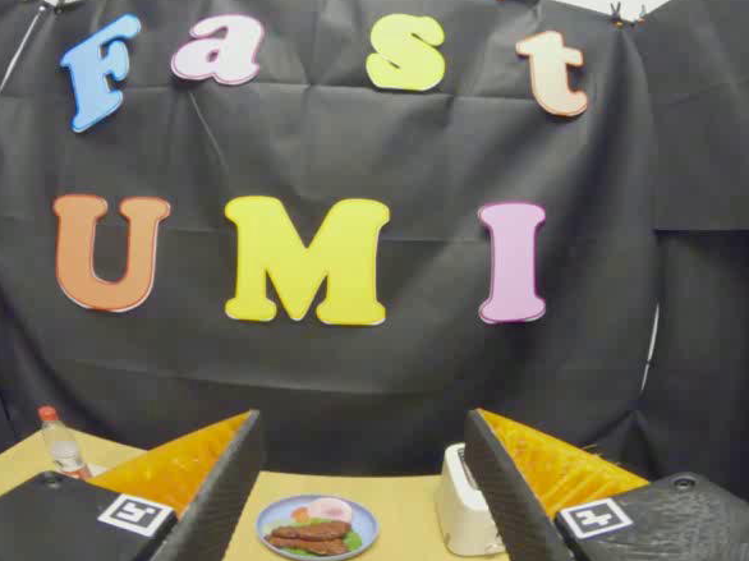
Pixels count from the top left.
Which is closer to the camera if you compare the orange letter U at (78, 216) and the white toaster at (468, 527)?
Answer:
The white toaster
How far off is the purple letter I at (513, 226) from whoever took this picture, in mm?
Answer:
Roughly 864 mm
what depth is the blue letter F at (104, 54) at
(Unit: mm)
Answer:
Roughly 861 mm
